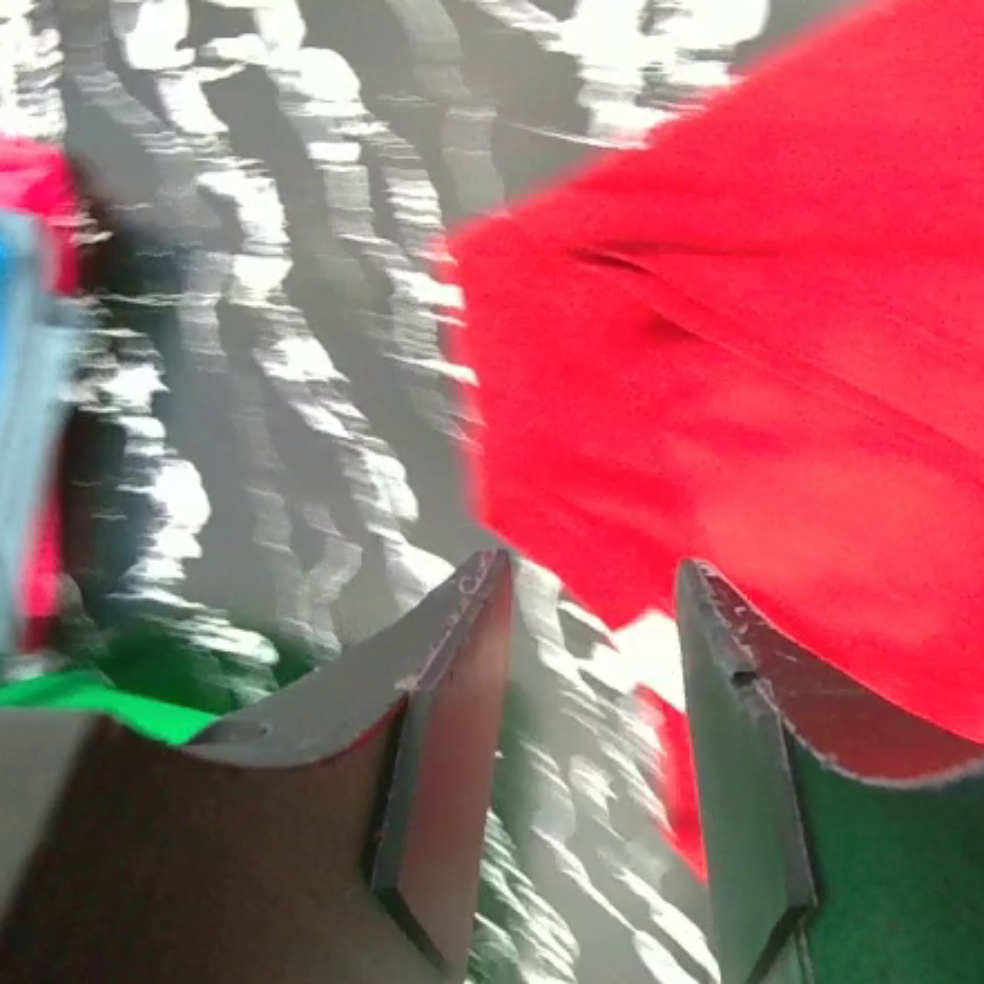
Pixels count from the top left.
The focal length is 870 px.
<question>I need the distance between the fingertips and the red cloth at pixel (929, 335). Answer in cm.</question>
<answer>Approx. 15.9 cm.</answer>
